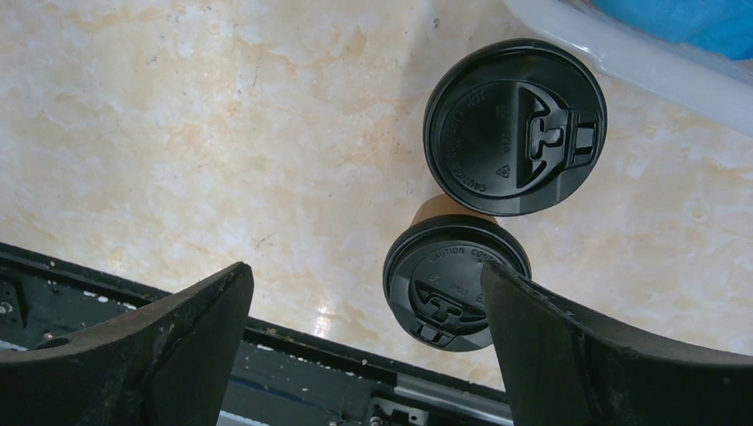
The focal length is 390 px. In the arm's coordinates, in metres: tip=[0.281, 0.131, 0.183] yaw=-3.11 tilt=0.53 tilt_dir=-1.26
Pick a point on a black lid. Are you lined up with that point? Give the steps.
Black lid: pixel (516, 117)
Going straight down, the gripper lands at: (403, 166)
Gap right in the picture ≈ 0.062 m
Gap up in the picture ≈ 0.051 m
Picture right, in the arm's axes = (cos(yaw), sin(yaw)) = (cos(-3.11), sin(-3.11)) = (-1.000, -0.032)
Picture up, in the arm's axes = (-sin(yaw), cos(yaw)) = (0.032, -1.000)
Move = gap right × picture right + gap up × picture up = 0.062 × (-1.000, -0.032) + 0.051 × (0.032, -1.000) = (-0.060, -0.053) m
Goal = tip + move = (0.281, 0.131) + (-0.060, -0.053) = (0.221, 0.078) m
Distance to move = √((-0.060)² + (-0.053)²) = 0.080 m
Lined up (within 0.02 m)? 0.080 ≥ 0.02, so no
